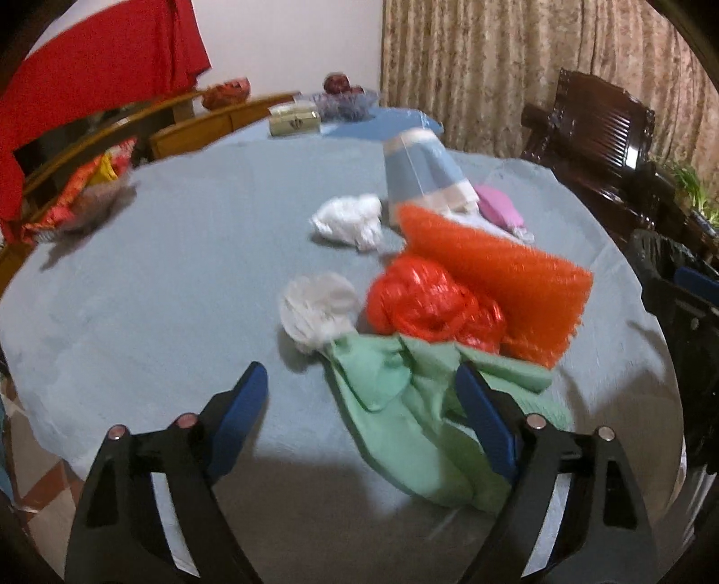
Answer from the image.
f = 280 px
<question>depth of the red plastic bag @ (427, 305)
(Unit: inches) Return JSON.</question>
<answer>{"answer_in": 5.4}</answer>
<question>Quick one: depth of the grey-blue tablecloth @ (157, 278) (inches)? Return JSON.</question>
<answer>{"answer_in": 8.3}</answer>
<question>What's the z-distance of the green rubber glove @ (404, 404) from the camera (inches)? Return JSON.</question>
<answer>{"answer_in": 4.8}</answer>
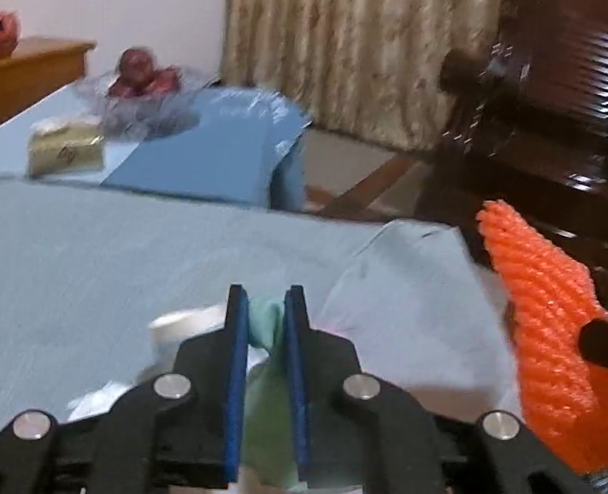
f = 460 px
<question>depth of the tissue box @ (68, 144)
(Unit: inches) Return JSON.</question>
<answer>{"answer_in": 23.0}</answer>
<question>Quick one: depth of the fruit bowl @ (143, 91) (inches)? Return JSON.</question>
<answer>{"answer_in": 29.2}</answer>
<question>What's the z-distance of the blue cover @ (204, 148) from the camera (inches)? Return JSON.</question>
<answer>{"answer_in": 28.9}</answer>
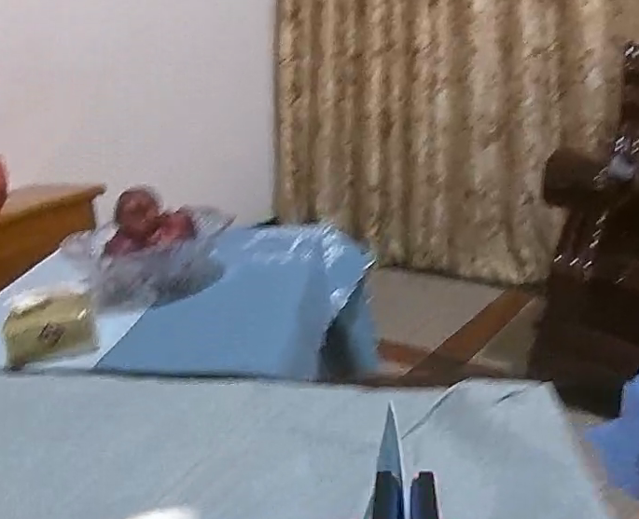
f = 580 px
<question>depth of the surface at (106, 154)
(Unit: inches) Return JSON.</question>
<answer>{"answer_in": 77.5}</answer>
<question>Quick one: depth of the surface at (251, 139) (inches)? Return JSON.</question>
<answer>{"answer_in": 101.6}</answer>
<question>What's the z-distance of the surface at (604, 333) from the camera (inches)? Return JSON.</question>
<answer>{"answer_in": 47.2}</answer>
